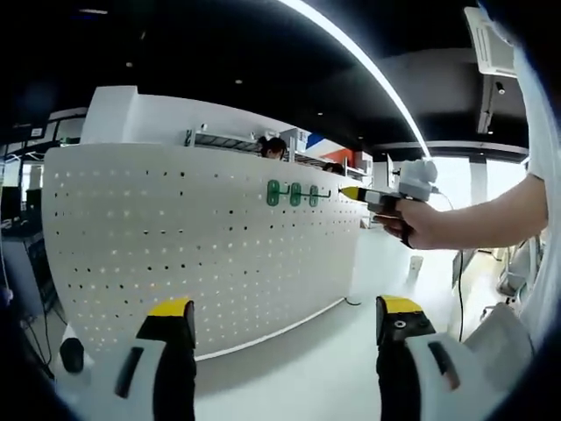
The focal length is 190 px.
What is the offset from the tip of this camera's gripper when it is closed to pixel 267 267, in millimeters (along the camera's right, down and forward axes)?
(-26, 46, 202)

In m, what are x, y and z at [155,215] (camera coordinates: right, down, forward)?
(-0.167, 0.001, 0.201)

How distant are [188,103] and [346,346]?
3162 mm

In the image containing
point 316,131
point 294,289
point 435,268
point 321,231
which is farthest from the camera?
point 316,131

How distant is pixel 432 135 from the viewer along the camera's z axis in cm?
319.1

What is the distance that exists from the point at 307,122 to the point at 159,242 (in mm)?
3756

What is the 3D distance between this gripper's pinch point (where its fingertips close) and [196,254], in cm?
17.2

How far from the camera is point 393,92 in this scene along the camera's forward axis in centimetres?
177.1

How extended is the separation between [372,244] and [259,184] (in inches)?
49.34

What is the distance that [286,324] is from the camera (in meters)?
0.378

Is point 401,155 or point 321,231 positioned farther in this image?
point 401,155

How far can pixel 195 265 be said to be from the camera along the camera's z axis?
9.54 inches

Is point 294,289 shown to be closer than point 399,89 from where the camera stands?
Yes

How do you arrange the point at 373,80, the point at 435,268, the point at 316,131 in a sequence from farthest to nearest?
the point at 316,131, the point at 373,80, the point at 435,268

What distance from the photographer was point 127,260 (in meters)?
0.177

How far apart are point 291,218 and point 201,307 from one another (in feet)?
0.744

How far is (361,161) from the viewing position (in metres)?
4.372

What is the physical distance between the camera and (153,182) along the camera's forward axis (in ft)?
0.639

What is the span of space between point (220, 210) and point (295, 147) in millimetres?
2943

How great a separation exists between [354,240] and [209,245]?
416 millimetres

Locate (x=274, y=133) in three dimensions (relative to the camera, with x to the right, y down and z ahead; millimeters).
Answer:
(-139, -1296, 2782)

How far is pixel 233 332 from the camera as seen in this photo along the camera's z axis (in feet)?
0.958

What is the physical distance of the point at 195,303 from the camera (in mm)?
245

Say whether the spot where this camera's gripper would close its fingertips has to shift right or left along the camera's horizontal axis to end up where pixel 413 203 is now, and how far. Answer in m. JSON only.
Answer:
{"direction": "right", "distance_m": 0.221}

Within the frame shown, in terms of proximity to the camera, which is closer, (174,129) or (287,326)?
(287,326)

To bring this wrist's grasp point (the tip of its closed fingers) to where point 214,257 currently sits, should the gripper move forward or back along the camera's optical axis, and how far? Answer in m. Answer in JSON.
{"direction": "forward", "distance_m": 0.137}

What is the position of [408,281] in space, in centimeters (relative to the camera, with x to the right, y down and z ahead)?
(53.1, 28.1, 61.6)
